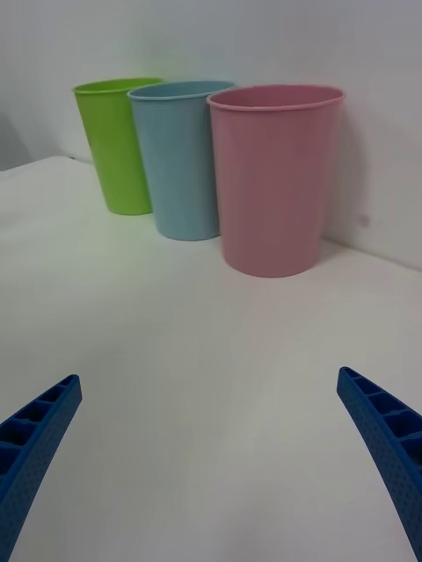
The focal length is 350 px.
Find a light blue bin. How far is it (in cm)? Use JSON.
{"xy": [173, 132], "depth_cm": 46.5}
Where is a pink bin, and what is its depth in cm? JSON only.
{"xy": [272, 162], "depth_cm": 38.2}
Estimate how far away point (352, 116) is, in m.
0.44
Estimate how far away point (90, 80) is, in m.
0.77
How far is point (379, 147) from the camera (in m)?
0.44
